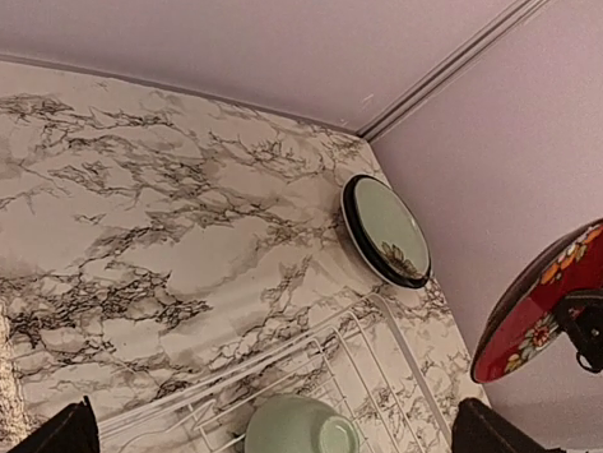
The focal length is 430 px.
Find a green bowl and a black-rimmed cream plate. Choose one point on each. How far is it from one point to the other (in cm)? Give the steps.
Green bowl: at (298, 448), depth ≈ 32.7 cm
Black-rimmed cream plate: at (388, 229), depth ≈ 72.4 cm
Difference across the image ≈ 24.6 cm
Depth difference = 72.4 − 32.7 = 39.7 cm
Straight-line distance = √(difference across the image² + depth difference²) = √(24.6² + 39.7²) = 46.7 cm
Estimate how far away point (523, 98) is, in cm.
73.6
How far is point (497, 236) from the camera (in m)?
0.77
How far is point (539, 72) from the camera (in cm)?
70.7
